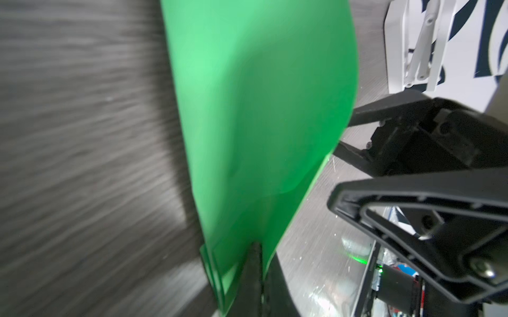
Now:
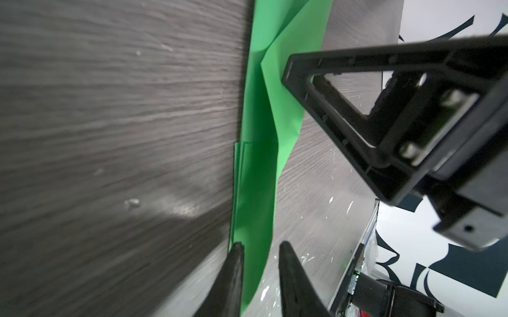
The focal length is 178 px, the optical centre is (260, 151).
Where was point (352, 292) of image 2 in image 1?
[376, 289]
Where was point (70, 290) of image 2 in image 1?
out of view
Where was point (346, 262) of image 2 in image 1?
[365, 258]
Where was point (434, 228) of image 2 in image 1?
moved
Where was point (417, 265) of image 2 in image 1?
hidden
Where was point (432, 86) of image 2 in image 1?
moved
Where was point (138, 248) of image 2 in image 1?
out of view
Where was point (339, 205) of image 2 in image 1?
hidden
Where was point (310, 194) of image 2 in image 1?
[307, 224]
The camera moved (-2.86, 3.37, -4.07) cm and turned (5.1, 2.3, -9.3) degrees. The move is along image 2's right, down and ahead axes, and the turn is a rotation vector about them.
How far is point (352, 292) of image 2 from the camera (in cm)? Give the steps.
In image 1: (376, 289)
Lens distortion: small, but non-square pixels can throw off triangulation
Depth by eye ≈ 36.3 cm
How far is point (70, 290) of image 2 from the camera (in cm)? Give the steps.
In image 1: out of view, so can't triangulate
Depth by eye ≈ 5.7 cm
